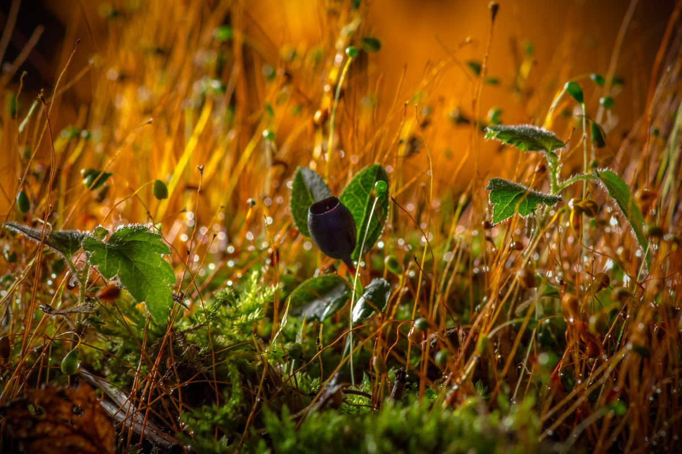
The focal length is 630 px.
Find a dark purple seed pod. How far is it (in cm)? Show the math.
Pixel: (333, 229)
Edges: (320, 200), (351, 268)
Apparent span = sqrt((351 - 320)**2 + (268 - 200)**2) = 75 px
Real span ~ 1.0 cm
Depth = focal length * real span / apparent span = 630 * 1.0 / 75 = 8.4 cm
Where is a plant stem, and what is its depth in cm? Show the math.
Pixel: (354, 292)
Edges: (350, 382), (375, 197)
Apparent span = sqrt((375 - 350)**2 + (382 - 197)**2) = 187 px
Real span ~ 2.5 cm
Depth = focal length * real span / apparent span = 630 * 2.5 / 187 = 8.4 cm
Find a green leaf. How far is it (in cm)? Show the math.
Pixel: (627, 208)
Edges: (607, 170), (651, 268)
Apparent span = sqrt((651 - 607)**2 + (268 - 170)**2) = 107 px
Real span ~ 1.4 cm
Depth = focal length * real span / apparent span = 630 * 1.4 / 107 = 8.2 cm
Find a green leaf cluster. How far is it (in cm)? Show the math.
Pixel: (348, 198)
Edges: (291, 190), (387, 212)
Apparent span = sqrt((387 - 291)**2 + (212 - 190)**2) = 98 px
Real span ~ 1.5 cm
Depth = focal length * real span / apparent span = 630 * 1.5 / 98 = 9.6 cm
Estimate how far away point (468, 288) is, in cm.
11.4
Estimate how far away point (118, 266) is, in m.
0.08
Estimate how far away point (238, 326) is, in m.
0.09
